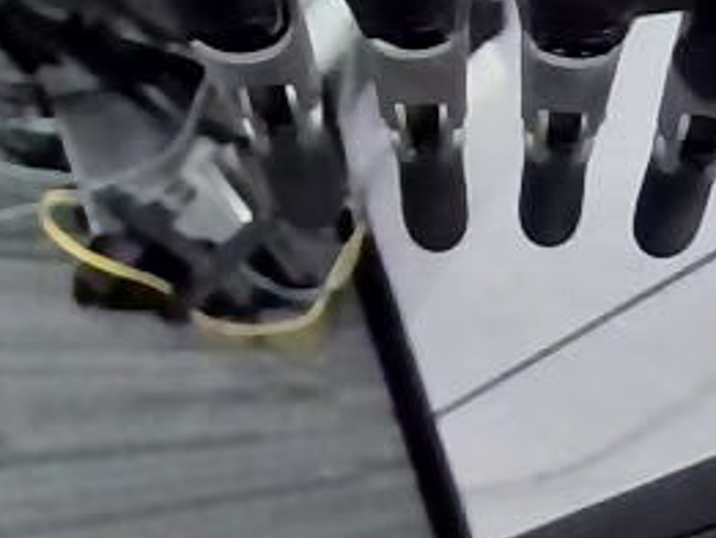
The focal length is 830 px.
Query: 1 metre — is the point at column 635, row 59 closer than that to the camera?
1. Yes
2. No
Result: 1
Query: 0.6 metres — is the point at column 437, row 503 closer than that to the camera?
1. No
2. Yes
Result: 1
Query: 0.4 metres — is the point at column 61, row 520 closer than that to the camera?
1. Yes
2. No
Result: 2
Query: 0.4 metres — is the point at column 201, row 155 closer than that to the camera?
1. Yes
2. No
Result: 2
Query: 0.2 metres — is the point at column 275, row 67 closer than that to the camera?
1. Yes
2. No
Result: 1
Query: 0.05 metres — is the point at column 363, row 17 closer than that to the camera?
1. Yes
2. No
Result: 2
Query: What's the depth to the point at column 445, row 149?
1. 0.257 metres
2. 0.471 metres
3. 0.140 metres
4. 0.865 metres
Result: 3
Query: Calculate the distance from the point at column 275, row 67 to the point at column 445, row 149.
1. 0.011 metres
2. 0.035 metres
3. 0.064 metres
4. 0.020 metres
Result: 2
